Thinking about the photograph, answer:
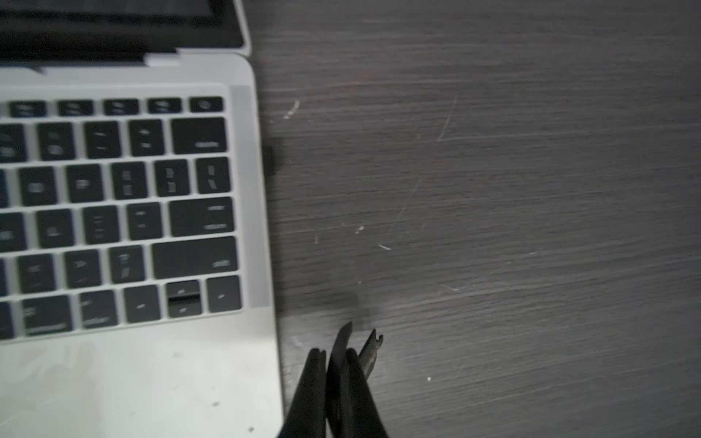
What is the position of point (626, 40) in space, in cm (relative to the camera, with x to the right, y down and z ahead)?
(19.6, -11.4, 16.6)

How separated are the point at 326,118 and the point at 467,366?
0.164 metres

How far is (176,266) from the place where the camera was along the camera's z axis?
120 millimetres

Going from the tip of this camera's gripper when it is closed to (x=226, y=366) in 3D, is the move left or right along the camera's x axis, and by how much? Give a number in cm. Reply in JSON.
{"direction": "left", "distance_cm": 5.7}

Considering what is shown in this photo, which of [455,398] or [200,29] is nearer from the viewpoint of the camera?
[200,29]

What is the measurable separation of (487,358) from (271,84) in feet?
0.653

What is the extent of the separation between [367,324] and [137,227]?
12.8 cm

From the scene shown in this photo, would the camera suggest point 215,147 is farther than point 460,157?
No

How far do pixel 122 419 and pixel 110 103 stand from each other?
5.57 inches

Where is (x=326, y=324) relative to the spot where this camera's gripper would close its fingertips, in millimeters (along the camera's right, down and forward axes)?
(-7, 4, 44)

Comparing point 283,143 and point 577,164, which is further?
point 577,164

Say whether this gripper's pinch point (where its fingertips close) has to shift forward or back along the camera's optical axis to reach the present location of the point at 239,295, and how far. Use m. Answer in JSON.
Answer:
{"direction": "forward", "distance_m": 0.030}

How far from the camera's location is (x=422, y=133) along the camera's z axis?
0.145 meters

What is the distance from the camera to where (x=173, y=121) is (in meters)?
0.118

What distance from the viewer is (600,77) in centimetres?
16.3

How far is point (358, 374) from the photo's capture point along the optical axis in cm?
7.6

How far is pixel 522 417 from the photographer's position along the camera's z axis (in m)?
0.160

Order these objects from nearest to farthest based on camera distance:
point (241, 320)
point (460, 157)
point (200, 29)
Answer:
point (200, 29) → point (241, 320) → point (460, 157)

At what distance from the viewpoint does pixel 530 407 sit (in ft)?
0.527

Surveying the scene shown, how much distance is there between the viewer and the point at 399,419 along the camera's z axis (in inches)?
5.82

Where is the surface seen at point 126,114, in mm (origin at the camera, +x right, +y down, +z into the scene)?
(-98, -47, 115)

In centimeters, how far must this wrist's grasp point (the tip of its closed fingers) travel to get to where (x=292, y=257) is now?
5.7

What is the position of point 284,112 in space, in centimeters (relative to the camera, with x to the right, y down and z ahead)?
(-2.8, -5.4, 13.0)

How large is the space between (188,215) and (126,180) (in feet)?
0.102

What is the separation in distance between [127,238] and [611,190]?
0.958ft

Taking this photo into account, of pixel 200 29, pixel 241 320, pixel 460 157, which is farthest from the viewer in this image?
pixel 460 157

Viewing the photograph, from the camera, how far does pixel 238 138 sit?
12.2cm
